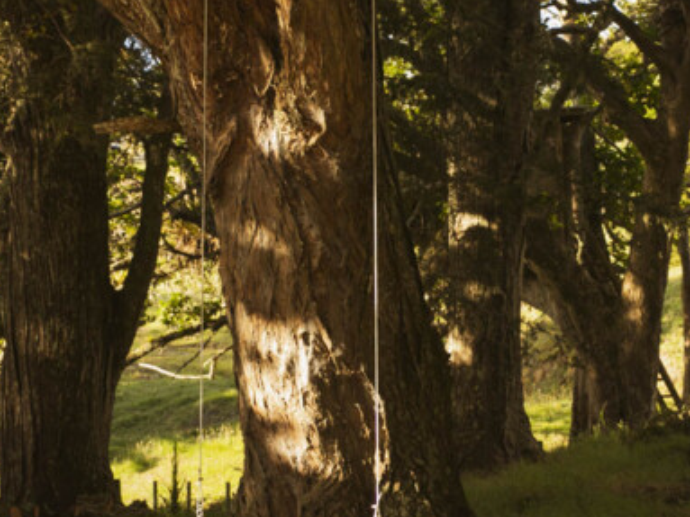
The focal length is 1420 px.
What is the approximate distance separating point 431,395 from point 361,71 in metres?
1.97

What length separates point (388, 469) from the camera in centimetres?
818

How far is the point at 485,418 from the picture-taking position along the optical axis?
14682mm

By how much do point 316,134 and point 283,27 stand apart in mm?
599

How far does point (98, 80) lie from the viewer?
1148cm

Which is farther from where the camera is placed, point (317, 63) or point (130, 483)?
point (130, 483)

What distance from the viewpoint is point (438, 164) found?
15011mm

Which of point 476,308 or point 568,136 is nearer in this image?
point 476,308

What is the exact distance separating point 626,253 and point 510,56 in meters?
11.5

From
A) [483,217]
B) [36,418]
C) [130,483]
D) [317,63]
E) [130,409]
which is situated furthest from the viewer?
[130,409]

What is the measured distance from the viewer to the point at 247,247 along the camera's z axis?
7999mm

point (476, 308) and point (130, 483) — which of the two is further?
point (130, 483)

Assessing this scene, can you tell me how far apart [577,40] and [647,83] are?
3.01m

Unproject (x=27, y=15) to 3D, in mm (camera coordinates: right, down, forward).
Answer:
(-2511, -1944, 11636)

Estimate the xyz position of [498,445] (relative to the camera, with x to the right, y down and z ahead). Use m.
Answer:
(1.59, 1.95, 14.69)

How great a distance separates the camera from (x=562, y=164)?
16679mm

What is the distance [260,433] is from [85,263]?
4621 millimetres

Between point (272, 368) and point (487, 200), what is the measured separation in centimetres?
683

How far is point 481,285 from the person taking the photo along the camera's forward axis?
47.2 feet

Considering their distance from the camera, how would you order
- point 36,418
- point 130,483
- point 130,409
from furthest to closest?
1. point 130,409
2. point 130,483
3. point 36,418

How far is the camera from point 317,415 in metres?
7.92

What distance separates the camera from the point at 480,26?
13914 mm

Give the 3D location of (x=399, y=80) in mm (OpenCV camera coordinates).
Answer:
(530, -1739, 13813)
